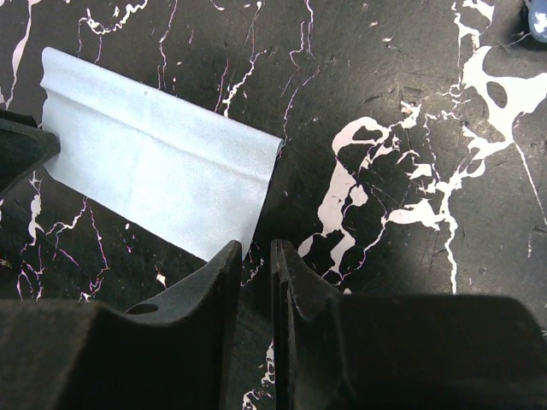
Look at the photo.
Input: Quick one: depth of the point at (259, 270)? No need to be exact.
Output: 16 cm
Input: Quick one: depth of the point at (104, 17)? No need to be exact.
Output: 16 cm
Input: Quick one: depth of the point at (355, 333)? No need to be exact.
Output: 3 cm
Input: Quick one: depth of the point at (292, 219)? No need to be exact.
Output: 15 cm
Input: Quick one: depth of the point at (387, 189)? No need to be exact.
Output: 13 cm
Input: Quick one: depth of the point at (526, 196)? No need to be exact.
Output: 12 cm
